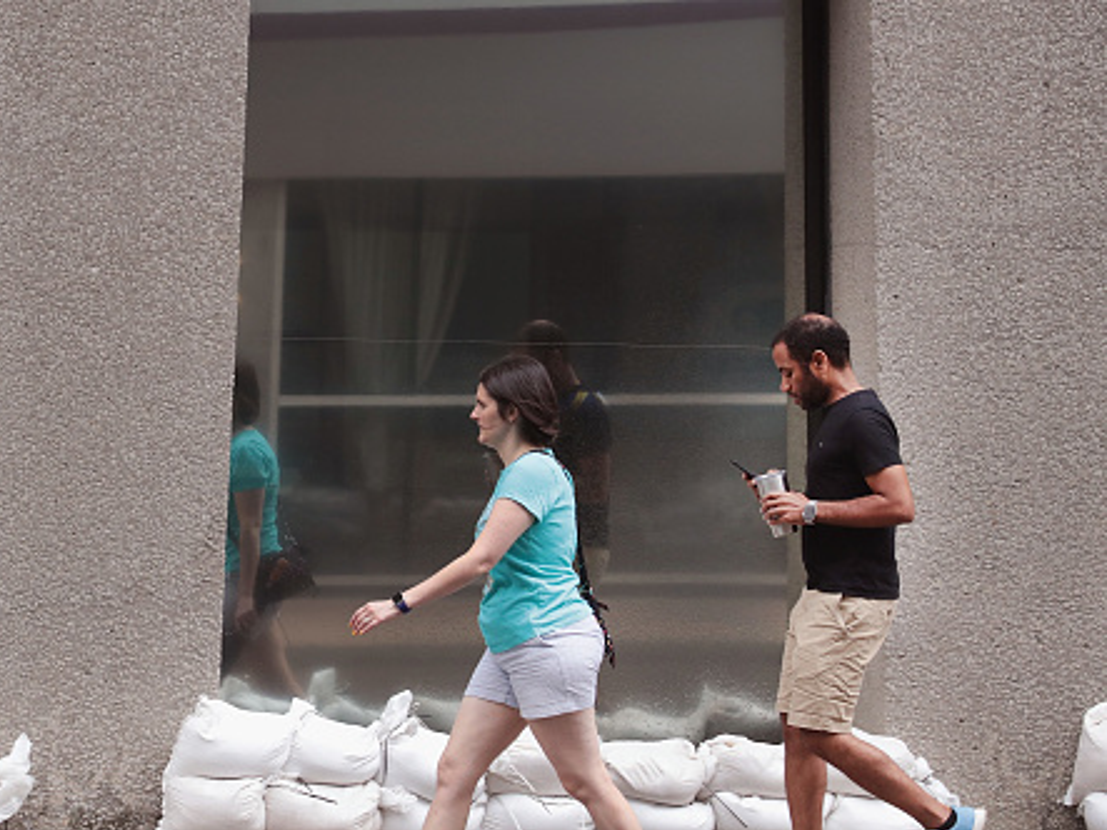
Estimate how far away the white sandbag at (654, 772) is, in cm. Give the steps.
Edge pixels: (607, 769), (706, 766)
Physical span ≈ 36.2 cm
Span in the image = √((706 - 607)² + (769 - 766)²) = 99 px
Focal length ≈ 3710 px
Distance from the camera = focal length × physical span / span in the image = 3710 × 36.2 / 99 = 1356.6 cm
